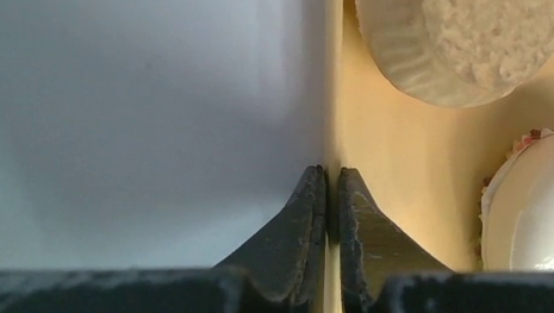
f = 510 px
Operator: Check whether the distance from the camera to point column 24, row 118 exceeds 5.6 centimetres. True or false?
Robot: True.
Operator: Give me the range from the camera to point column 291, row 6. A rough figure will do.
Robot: 14 centimetres.
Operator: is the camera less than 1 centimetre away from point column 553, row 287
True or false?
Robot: False.
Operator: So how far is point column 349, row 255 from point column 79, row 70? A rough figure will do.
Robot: 8 centimetres.
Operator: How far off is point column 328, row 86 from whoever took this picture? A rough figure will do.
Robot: 14 centimetres.
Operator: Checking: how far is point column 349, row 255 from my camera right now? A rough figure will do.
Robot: 9 centimetres.
